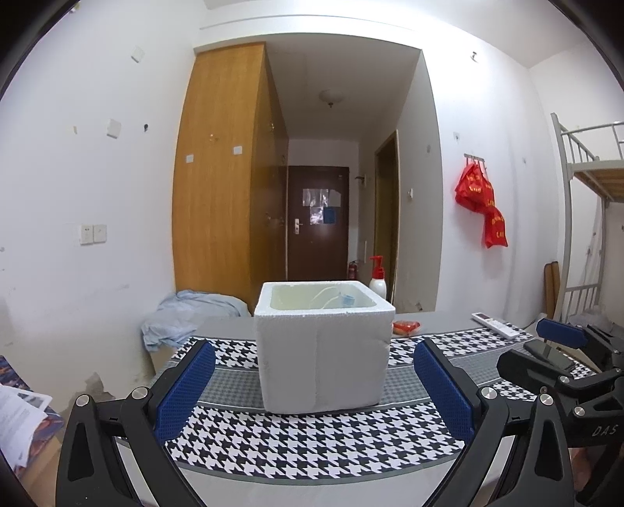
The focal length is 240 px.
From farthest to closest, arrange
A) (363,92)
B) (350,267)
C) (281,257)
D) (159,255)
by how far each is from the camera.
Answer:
(350,267) > (281,257) > (363,92) > (159,255)

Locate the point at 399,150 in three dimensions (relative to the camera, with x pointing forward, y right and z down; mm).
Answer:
(2043, 842, -1185)

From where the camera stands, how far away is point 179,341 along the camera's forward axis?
106.3 cm

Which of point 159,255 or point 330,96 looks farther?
point 330,96

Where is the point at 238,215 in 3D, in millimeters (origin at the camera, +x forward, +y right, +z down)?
(1477, -491, -362)

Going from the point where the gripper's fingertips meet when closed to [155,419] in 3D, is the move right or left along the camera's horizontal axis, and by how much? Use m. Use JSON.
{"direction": "left", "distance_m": 0.054}

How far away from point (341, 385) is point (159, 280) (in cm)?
146.8

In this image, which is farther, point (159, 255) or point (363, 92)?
point (363, 92)

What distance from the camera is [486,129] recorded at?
127.2 centimetres

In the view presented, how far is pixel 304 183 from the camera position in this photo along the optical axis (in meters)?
3.861

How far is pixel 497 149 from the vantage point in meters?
1.303

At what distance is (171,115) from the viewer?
1178 mm

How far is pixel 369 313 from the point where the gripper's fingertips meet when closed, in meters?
0.173

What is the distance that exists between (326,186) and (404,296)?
2.534 meters

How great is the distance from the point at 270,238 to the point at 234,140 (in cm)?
114.4

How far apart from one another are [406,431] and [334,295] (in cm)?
26.0

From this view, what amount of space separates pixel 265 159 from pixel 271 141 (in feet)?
1.382

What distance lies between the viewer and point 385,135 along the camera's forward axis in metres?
2.393

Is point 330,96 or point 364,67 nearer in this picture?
point 364,67

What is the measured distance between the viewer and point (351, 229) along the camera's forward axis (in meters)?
4.018

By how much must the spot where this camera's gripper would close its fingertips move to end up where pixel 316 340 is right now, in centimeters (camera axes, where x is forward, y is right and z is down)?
(15.0, 0.3, 4.8)

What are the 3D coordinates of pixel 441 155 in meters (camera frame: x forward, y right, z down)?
(1.326, 0.860, -0.782)

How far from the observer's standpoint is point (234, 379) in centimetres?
38.5

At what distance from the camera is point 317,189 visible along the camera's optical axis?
12.740 ft

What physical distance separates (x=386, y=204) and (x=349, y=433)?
9.491 feet

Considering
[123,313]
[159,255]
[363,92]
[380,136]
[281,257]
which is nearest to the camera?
[123,313]

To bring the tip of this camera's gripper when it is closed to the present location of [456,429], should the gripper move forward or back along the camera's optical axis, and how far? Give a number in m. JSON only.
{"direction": "back", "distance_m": 0.068}
